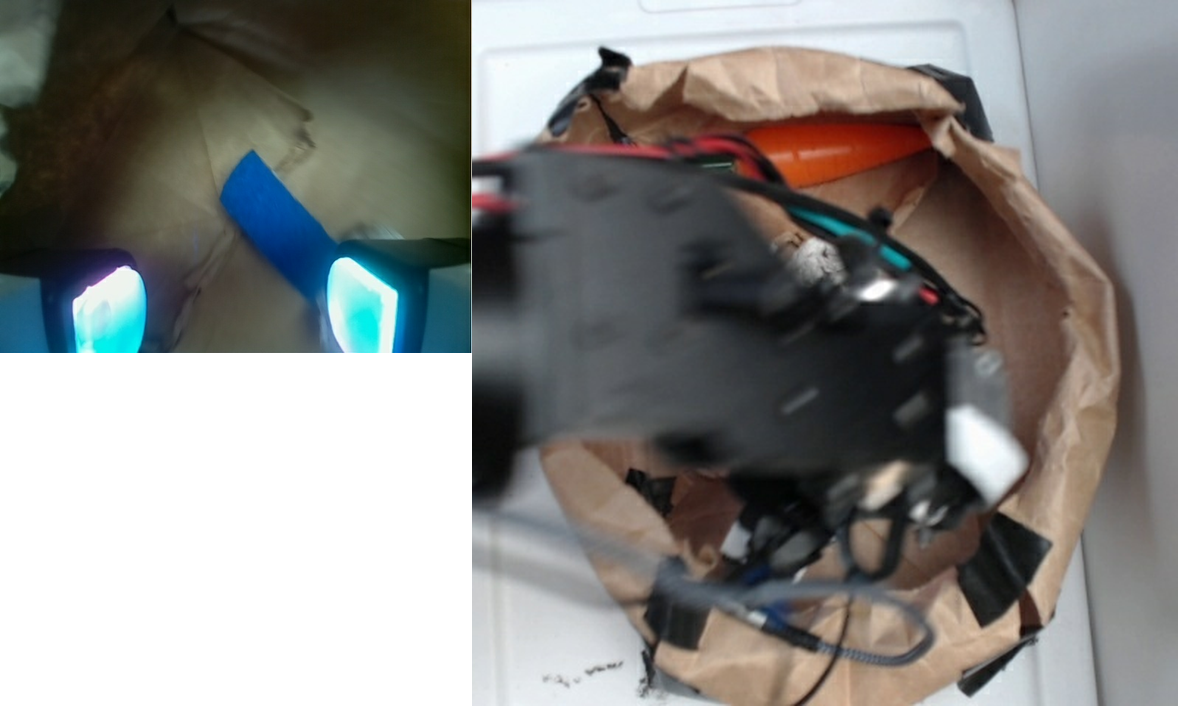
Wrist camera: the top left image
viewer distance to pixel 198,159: 13.1 cm
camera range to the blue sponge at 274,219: 10.4 cm
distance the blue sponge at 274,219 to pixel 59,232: 12.2 cm
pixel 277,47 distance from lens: 12.1 cm
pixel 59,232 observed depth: 13.5 cm
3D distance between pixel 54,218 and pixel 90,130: 5.4 cm
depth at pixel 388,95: 11.4 cm
